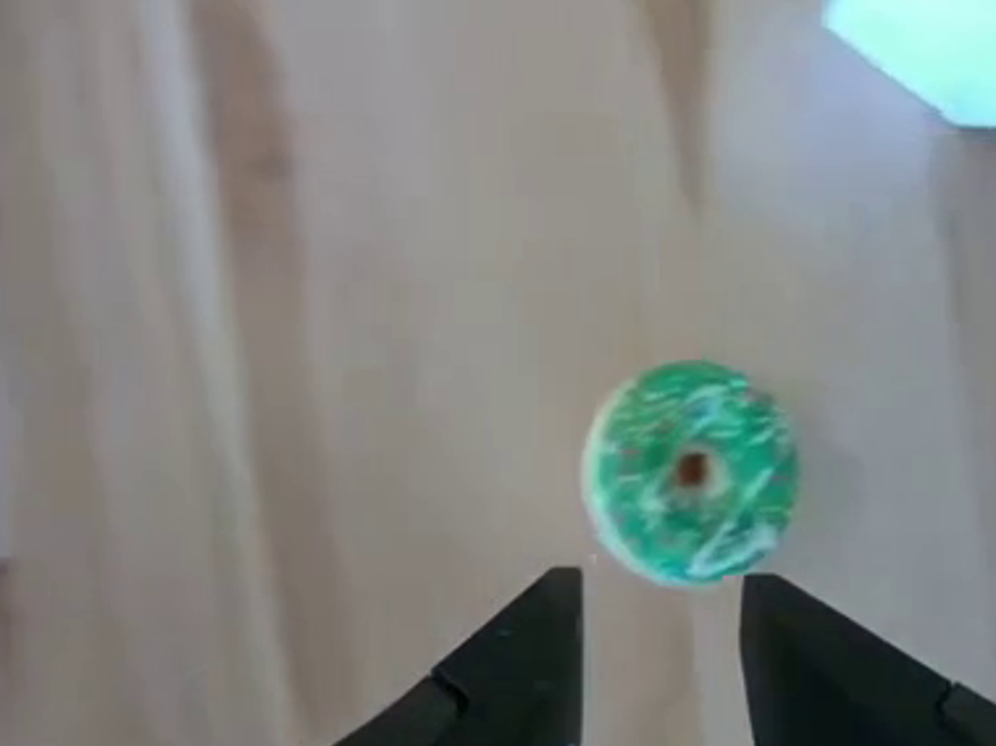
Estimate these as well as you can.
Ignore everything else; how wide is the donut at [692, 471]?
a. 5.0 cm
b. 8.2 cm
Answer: a
